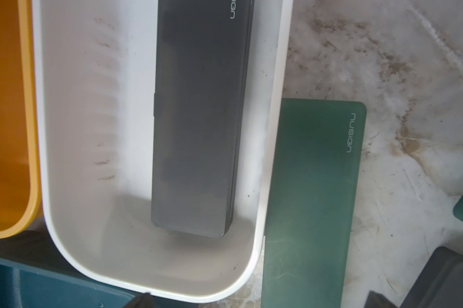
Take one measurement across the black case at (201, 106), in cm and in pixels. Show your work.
Real size ≈ 7.1 cm
Edge pixels: (154, 105), (242, 108)
Apparent size = √((242 - 154)² + (108 - 105)²) = 88 px
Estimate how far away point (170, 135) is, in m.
0.183
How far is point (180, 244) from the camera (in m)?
0.215
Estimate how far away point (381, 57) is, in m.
0.181
